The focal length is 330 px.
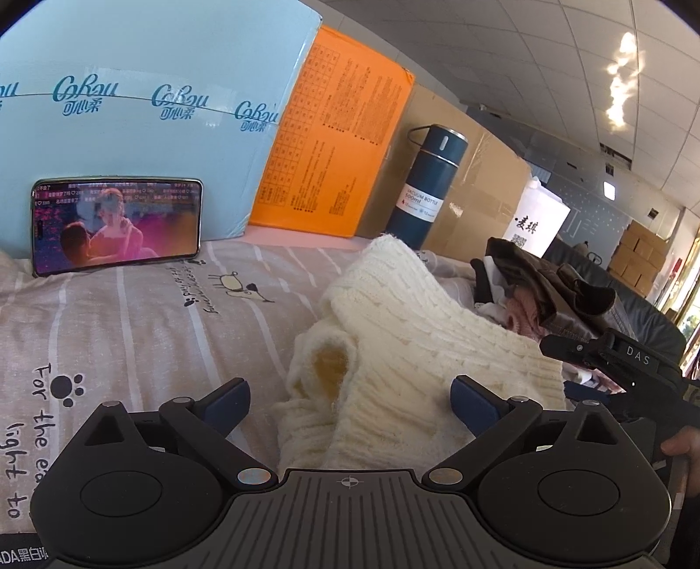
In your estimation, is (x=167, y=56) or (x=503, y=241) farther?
(x=503, y=241)

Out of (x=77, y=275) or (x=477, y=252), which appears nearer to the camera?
(x=77, y=275)

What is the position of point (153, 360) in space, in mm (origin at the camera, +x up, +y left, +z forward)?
(-31, 103, 146)

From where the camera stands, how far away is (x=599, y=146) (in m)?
3.299

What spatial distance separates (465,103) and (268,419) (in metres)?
6.299

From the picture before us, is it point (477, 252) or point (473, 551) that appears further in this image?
point (477, 252)

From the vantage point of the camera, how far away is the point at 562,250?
158.7 centimetres

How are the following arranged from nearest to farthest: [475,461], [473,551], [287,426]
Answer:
[473,551] → [475,461] → [287,426]

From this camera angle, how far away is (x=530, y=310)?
13.84 inches

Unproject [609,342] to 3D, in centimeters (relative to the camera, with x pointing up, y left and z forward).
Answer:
(-2.8, -17.2, 16.6)

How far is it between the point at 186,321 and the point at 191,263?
0.346 feet

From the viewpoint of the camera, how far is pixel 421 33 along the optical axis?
2.845 meters

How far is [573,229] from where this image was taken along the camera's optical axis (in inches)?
190.80

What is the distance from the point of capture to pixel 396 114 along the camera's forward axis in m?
0.418

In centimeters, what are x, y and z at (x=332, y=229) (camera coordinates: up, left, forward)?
(10.7, 2.8, 48.0)

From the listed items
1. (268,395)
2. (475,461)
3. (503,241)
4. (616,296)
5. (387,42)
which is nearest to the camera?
(475,461)

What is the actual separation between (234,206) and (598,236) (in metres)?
6.193

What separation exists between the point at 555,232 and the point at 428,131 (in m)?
0.577

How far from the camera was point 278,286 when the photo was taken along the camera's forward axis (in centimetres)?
27.5

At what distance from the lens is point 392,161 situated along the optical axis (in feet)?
1.531

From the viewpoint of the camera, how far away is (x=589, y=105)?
242.0cm

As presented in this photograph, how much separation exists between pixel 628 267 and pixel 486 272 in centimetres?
378.7

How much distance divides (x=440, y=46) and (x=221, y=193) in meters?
4.287
